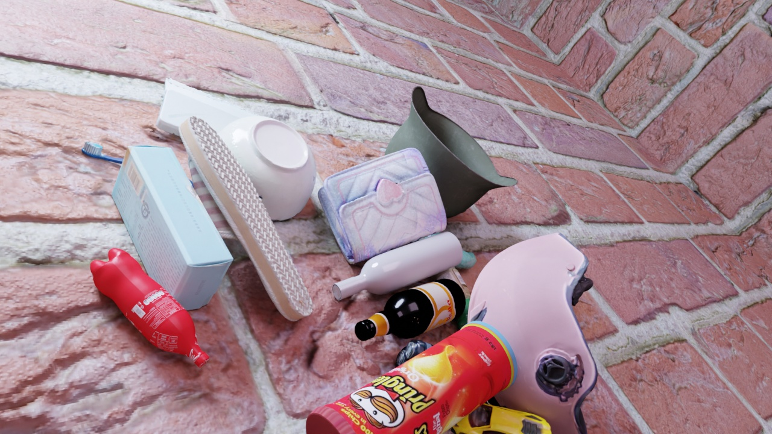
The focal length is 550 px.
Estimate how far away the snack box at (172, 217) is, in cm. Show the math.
Edges: (126, 152), (210, 300)
Real size ≈ 17.9 cm
Size in pixels = √((210 − 126)² + (300 − 152)²) = 170 px
Depth = focal length × real size ÷ size in pixels = 550 × 17.9 ÷ 170 = 57.9 cm
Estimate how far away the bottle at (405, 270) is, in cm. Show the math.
Edges: (332, 292), (460, 244)
Real size ≈ 18.4 cm
Size in pixels = √((460 − 332)² + (292 − 244)²) = 137 px
Depth = focal length × real size ÷ size in pixels = 550 × 18.4 ÷ 137 = 73.9 cm
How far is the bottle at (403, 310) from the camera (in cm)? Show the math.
Edges: (356, 336), (463, 290)
Real size ≈ 14.7 cm
Size in pixels = √((463 − 356)² + (336 − 290)²) = 116 px
Depth = focal length × real size ÷ size in pixels = 550 × 14.7 ÷ 116 = 69.7 cm
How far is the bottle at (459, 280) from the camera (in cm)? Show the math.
Edges: (442, 271), (465, 324)
Real size ≈ 8.3 cm
Size in pixels = √((465 − 442)² + (324 − 271)²) = 58 px
Depth = focal length × real size ÷ size in pixels = 550 × 8.3 ÷ 58 = 78.7 cm
